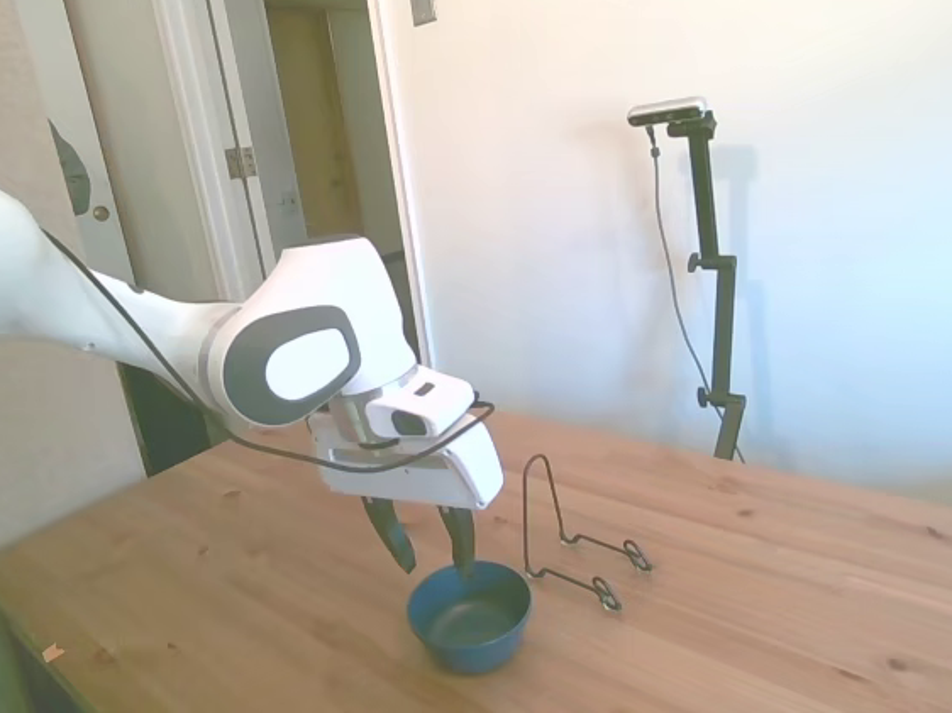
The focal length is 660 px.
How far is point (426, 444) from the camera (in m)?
0.554
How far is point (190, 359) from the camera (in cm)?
53.0
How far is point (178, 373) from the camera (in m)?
0.552
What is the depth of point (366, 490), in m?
0.637
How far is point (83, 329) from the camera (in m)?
0.504
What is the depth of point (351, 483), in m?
0.646
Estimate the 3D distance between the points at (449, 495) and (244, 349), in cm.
22.2
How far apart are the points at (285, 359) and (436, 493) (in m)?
0.193
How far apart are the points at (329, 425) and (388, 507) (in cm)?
10.1
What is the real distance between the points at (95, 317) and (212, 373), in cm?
10.6
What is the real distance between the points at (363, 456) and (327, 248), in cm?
21.1
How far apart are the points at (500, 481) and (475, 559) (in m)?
0.107
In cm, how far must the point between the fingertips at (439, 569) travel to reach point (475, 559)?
4.6
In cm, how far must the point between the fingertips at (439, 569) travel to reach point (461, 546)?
6.6
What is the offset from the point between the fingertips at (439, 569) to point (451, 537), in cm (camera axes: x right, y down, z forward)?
1.2, -4.8, -4.6
